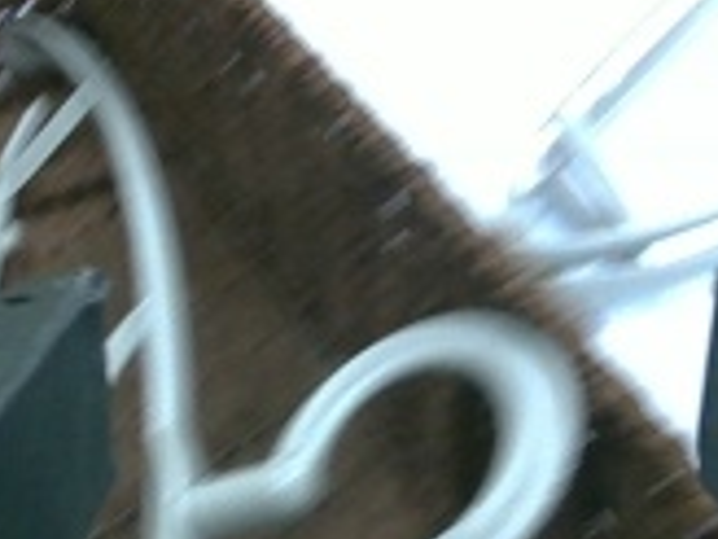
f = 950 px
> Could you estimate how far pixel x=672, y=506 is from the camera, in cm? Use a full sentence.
The depth of pixel x=672, y=506 is 17.2 centimetres.
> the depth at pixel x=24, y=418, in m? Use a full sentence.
The distance from the camera to pixel x=24, y=418 is 0.076 metres.
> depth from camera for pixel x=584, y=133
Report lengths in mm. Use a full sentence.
Pixel x=584, y=133 has a depth from the camera of 378 millimetres.
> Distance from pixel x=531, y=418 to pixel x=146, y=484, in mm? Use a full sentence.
From pixel x=146, y=484 to pixel x=531, y=418 it is 141 millimetres.
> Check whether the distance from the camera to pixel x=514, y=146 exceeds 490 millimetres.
no
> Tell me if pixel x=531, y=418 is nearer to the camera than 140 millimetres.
no
